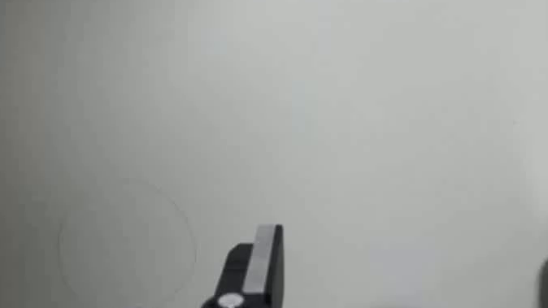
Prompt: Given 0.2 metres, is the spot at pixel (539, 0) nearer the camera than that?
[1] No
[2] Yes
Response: 1

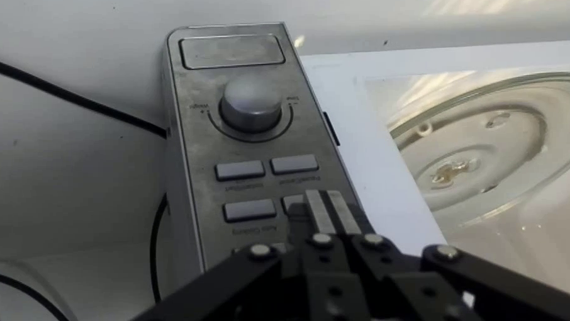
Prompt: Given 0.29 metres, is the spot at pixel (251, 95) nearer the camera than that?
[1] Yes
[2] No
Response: 1

